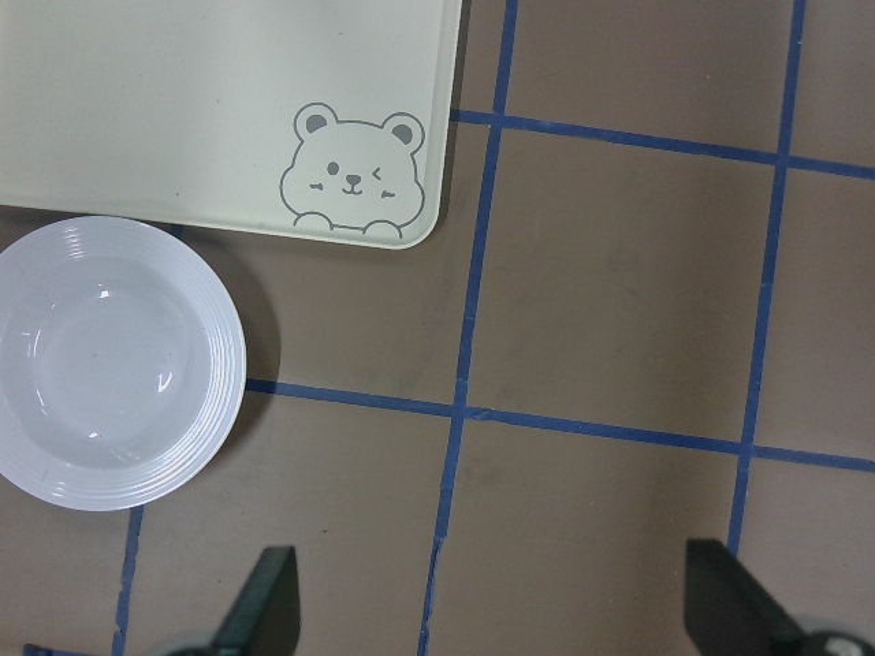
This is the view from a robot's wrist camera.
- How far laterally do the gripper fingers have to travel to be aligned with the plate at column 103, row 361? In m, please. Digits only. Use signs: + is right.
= -0.282
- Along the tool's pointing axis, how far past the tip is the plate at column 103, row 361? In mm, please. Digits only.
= 346
